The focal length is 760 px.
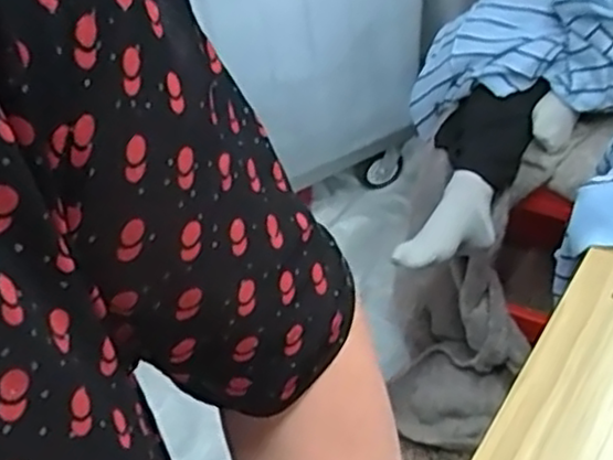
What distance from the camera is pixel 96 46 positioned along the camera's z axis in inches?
7.46

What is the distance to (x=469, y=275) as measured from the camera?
1.218m

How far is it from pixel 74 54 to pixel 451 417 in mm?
1242

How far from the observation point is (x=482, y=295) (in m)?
1.233

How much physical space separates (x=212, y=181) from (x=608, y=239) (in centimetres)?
54.0

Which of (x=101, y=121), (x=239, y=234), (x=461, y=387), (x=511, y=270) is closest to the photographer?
(x=101, y=121)

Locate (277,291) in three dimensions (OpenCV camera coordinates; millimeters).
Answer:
(-9, 21, 265)

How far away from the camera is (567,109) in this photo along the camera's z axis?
1096mm

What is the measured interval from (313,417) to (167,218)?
4.22 inches

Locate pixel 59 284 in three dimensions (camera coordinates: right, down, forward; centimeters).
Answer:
(-6.0, 1.3, 19.6)

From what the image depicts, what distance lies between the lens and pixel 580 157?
1133mm

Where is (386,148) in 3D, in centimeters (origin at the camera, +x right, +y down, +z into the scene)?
(18.4, -18.9, 173.5)

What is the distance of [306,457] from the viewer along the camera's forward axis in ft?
0.941

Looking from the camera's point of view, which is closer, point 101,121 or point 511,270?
point 101,121

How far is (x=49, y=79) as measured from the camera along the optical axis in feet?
0.590

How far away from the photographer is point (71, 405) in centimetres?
19.5

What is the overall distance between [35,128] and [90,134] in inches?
0.58

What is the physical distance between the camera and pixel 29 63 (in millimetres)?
176

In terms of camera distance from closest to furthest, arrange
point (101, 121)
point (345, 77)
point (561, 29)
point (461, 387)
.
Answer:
1. point (101, 121)
2. point (561, 29)
3. point (461, 387)
4. point (345, 77)

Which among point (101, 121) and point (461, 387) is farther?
point (461, 387)

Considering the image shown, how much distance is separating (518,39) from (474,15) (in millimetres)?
112

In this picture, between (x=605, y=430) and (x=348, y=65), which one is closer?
(x=605, y=430)

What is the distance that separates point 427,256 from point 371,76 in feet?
2.071
